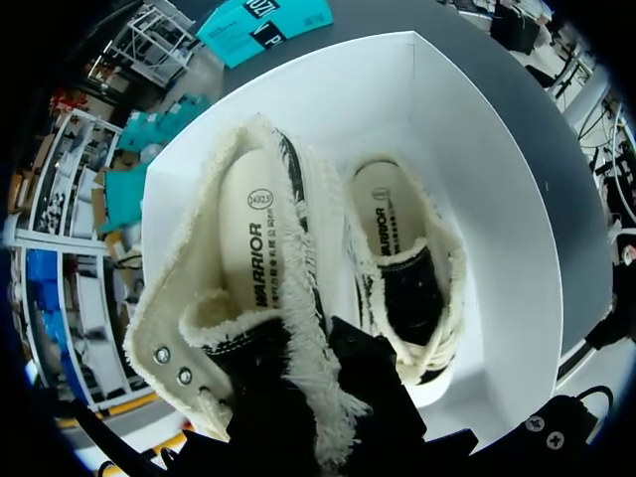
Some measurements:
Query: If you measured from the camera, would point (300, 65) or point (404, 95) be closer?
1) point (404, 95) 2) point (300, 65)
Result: 2
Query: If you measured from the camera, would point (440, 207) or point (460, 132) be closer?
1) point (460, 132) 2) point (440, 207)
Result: 1
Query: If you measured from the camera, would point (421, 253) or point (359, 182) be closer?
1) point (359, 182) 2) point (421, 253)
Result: 2
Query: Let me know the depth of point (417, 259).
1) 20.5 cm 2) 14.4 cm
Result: 2
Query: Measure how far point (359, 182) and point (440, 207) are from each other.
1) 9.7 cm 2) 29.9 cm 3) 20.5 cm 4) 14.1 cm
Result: 1
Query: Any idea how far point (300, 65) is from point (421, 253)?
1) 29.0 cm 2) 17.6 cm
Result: 2
